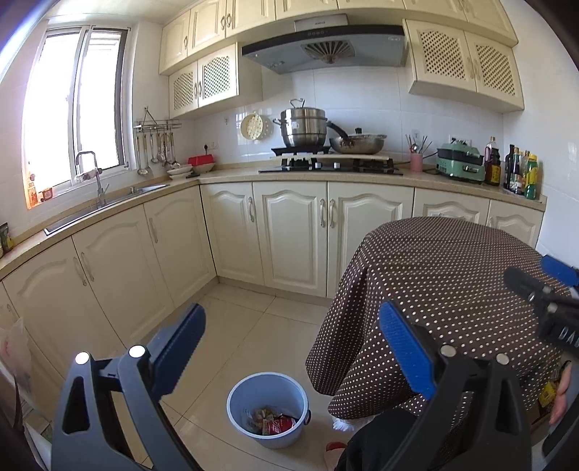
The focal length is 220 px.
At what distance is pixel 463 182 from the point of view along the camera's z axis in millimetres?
824

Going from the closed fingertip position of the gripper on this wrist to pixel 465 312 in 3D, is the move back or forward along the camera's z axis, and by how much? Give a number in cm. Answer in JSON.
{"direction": "forward", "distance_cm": 10.0}

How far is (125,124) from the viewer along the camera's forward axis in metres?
1.167

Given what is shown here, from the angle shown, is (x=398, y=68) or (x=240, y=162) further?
(x=240, y=162)

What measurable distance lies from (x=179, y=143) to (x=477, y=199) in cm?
215.0

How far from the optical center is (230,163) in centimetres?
178.9

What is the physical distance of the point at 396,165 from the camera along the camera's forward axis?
4.168ft

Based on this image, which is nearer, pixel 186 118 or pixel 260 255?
pixel 260 255

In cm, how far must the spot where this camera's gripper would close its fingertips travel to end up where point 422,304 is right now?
23.7

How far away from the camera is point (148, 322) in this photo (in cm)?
99.0

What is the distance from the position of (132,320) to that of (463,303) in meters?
1.300

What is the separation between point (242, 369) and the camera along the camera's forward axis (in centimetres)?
91.3

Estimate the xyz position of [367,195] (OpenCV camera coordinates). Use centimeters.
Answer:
(34.0, -20.8, 94.8)

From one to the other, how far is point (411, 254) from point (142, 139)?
183.7 cm

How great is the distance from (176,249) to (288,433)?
3.627ft

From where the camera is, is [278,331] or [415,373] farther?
[278,331]

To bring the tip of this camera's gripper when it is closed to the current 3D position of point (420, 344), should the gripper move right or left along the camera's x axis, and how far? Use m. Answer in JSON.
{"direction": "right", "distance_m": 0.056}

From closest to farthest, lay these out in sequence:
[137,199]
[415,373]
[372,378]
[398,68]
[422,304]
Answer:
[415,373], [422,304], [372,378], [137,199], [398,68]

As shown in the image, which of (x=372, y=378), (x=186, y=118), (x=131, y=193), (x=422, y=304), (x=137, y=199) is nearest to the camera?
(x=422, y=304)

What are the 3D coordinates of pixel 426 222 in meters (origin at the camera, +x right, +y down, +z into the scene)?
(0.395, -0.057, 0.565)

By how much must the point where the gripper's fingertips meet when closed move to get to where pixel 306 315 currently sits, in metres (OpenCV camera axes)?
(0.088, 0.393, 1.132)

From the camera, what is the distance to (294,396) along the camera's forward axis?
24.62 inches

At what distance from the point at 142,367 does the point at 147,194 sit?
114.8cm

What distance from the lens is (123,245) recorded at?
842 millimetres

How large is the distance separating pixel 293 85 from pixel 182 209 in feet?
3.798

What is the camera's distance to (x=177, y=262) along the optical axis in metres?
1.198

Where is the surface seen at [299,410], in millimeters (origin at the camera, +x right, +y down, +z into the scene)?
(28, 606, 637)
